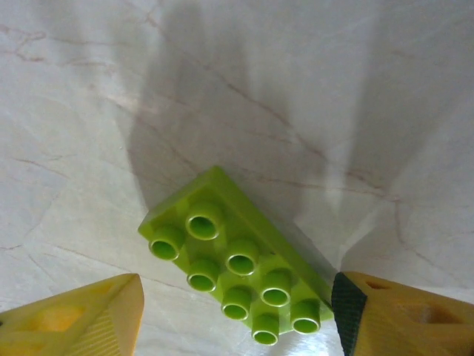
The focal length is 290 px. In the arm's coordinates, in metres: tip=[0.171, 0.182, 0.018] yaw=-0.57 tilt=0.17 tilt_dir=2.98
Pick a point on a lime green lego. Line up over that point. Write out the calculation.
Lime green lego: pixel (208, 229)
Going straight down, the gripper lands at: (238, 288)
Error right in the image ≈ -0.007 m
Error up in the image ≈ 0.025 m
Image right, in the arm's axes = (cos(yaw), sin(yaw)) = (cos(-0.57), sin(-0.57)) = (0.842, -0.540)
Image up, in the arm's axes = (-sin(yaw), cos(yaw)) = (0.540, 0.842)
Move = error right × image right + error up × image up = -0.007 × (0.842, -0.540) + 0.025 × (0.540, 0.842) = (0.008, 0.025) m
Target = tip + move = (0.171, 0.182) + (0.008, 0.025) = (0.179, 0.207) m
Length of the move = √(0.008² + 0.025²) = 0.026 m
Lined up before moving (within 0.02 m)? 0.026 ≥ 0.02, so no
